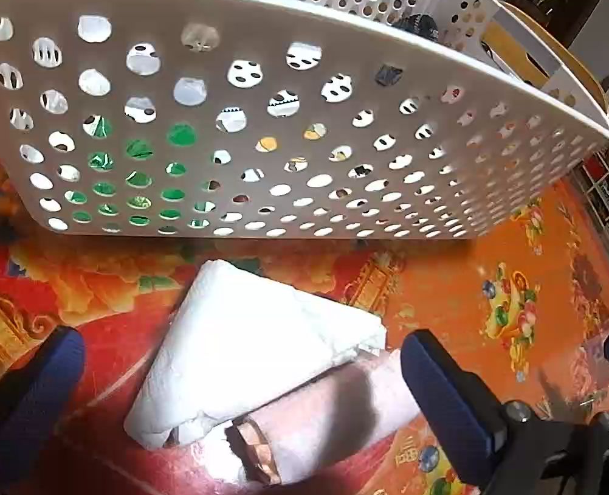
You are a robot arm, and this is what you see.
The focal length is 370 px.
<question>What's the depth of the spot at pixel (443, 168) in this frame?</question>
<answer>About 13.5 centimetres.</answer>
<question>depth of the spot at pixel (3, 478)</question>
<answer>The spot at pixel (3, 478) sits about 4.6 centimetres away.</answer>
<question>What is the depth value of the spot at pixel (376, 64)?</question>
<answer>It's roughly 8.1 centimetres from the lens.</answer>
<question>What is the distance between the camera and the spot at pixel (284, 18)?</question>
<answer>About 6.6 centimetres from the camera.</answer>
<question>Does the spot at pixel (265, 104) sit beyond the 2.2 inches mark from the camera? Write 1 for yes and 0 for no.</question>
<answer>1</answer>
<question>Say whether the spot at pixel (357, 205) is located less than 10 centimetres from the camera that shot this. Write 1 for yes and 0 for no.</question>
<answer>0</answer>
